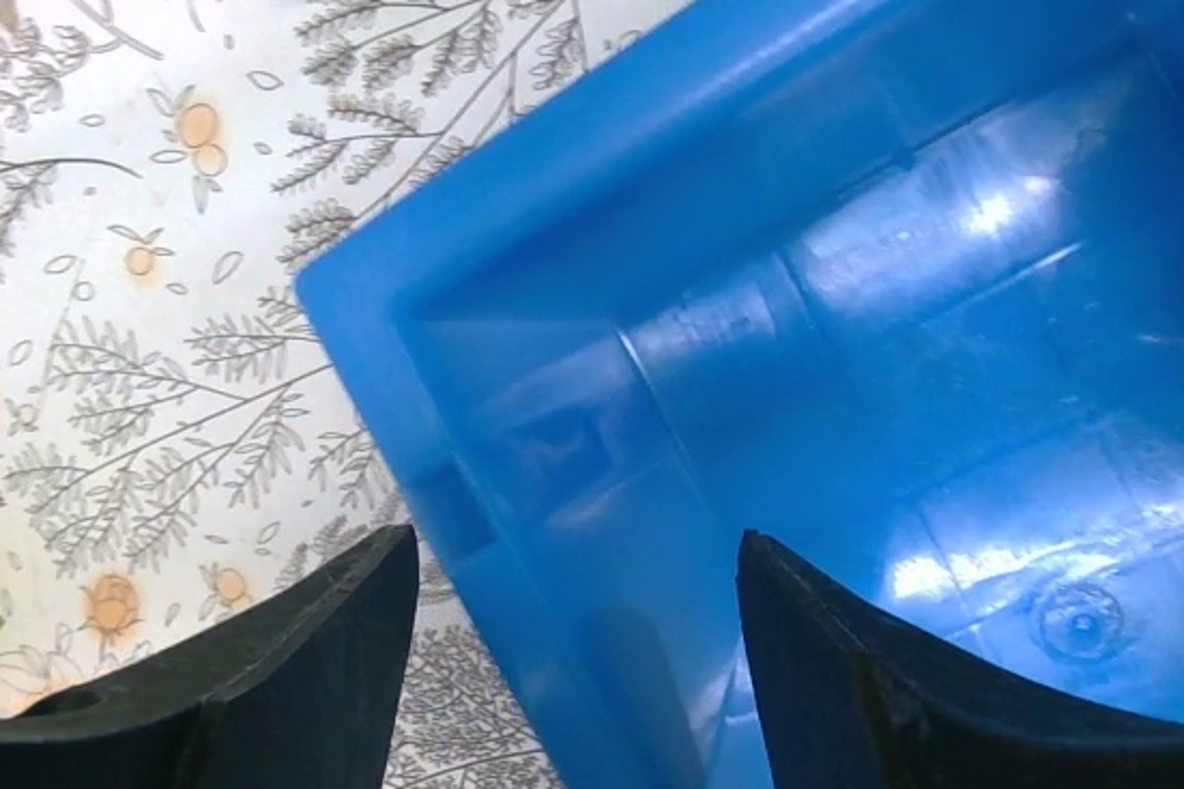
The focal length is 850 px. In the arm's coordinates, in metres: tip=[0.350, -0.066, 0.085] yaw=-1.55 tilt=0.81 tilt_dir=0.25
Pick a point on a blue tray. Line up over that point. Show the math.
Blue tray: pixel (886, 271)
Going straight down, the gripper lands at: (625, 510)
Error right in the picture ≈ 0.056 m
Error up in the picture ≈ 0.053 m
Picture right, in the arm's axes = (cos(yaw), sin(yaw)) = (cos(-1.55), sin(-1.55)) = (0.021, -1.000)
Picture up, in the arm's axes = (-sin(yaw), cos(yaw)) = (1.000, 0.021)
Move = error right × picture right + error up × picture up = 0.056 × (0.021, -1.000) + 0.053 × (1.000, 0.021) = (0.054, -0.055) m
Goal = tip + move = (0.350, -0.066) + (0.054, -0.055) = (0.404, -0.121) m
Distance to move = √(0.054² + (-0.055)²) = 0.077 m
Lined up to begin with (within 0.02 m)? 0.077 ≥ 0.02, so no
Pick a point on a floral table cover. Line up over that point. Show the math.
Floral table cover: pixel (164, 110)
Going straight down, the gripper lands at: (625, 510)
Error right in the picture ≈ -0.135 m
Error up in the picture ≈ 0.104 m
Picture right, in the arm's axes = (cos(yaw), sin(yaw)) = (cos(-1.55), sin(-1.55)) = (0.021, -1.000)
Picture up, in the arm's axes = (-sin(yaw), cos(yaw)) = (1.000, 0.021)
Move = error right × picture right + error up × picture up = -0.135 × (0.021, -1.000) + 0.104 × (1.000, 0.021) = (0.101, 0.137) m
Goal = tip + move = (0.350, -0.066) + (0.101, 0.137) = (0.451, 0.071) m
Distance to move = √(0.101² + 0.137²) = 0.170 m
Lined up to begin with (within 0.02 m)? 0.170 ≥ 0.02, so no
